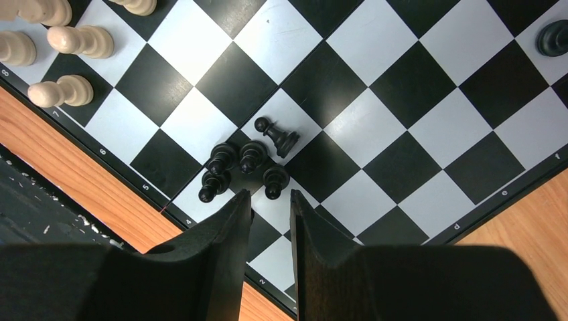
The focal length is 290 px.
The TCP must translate sideways to align with the board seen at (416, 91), by seventy-five millimetres right.
The arm's lateral step to align the jaws with the black pawn seen at (285, 140) is eight millimetres right.
Depth-wise, along the approach, the black pawn seen at (285, 140) lies in front of the fingers by twenty-three millimetres.
The camera sees the board at a depth of one hundred forty-six millimetres.
